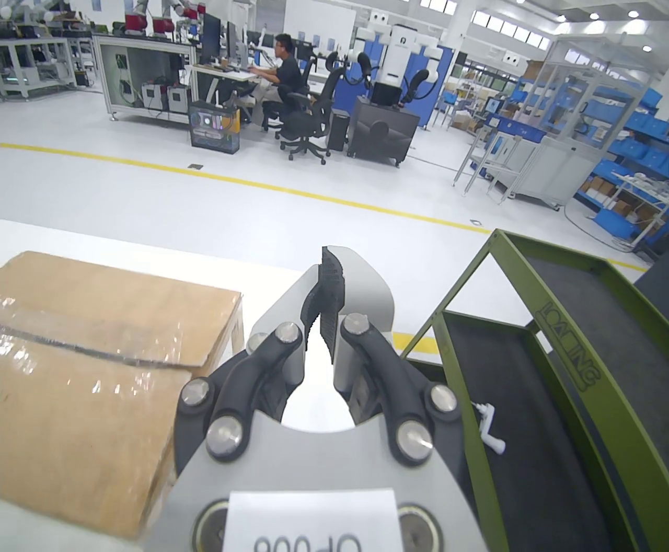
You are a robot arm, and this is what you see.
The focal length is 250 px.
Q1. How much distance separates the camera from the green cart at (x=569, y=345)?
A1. 40 centimetres.

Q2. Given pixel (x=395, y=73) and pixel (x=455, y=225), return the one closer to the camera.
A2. Pixel (x=455, y=225).

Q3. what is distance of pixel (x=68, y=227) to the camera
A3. 141 centimetres.

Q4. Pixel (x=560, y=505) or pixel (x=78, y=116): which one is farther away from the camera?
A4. Pixel (x=78, y=116).

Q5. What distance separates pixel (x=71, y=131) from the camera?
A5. 240 centimetres.

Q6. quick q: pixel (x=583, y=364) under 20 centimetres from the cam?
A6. No.

